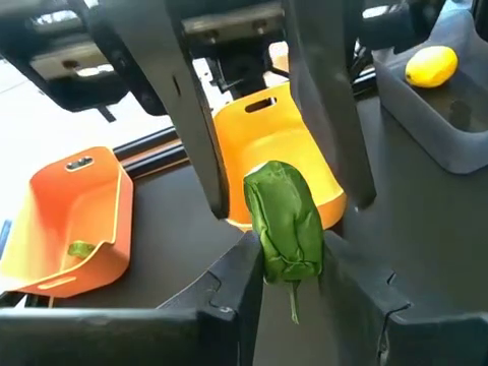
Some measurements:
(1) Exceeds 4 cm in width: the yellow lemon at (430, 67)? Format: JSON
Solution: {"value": true}
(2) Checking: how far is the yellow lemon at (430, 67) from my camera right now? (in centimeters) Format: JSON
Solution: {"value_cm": 42.5}
